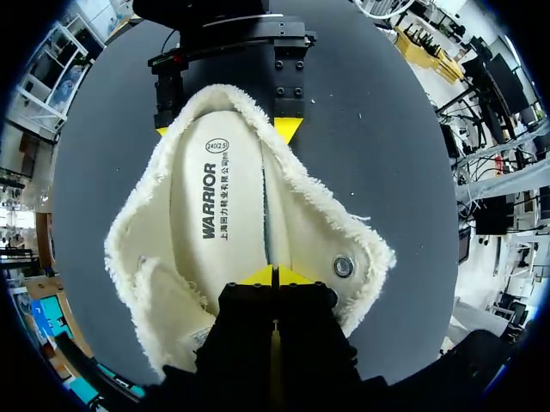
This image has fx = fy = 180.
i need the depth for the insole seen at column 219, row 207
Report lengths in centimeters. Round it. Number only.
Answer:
12
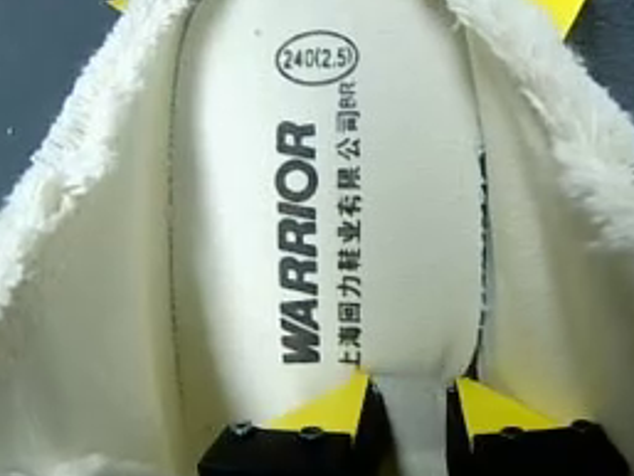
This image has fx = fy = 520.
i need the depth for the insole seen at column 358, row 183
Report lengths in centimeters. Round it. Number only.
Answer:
11
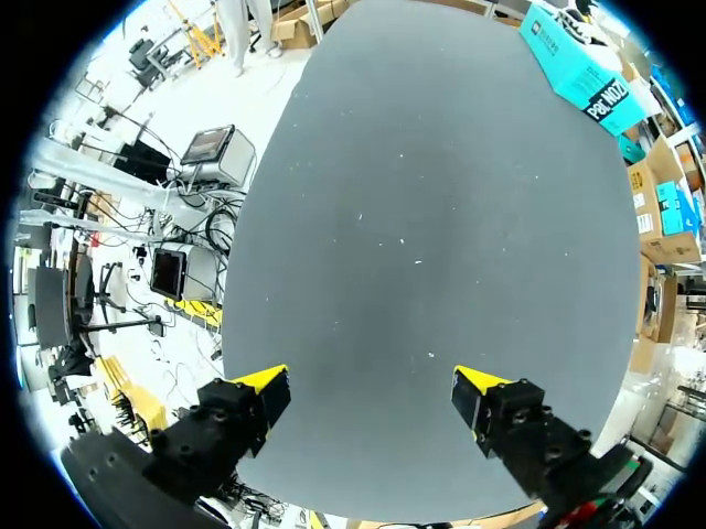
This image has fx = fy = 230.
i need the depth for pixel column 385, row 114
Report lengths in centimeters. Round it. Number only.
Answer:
24
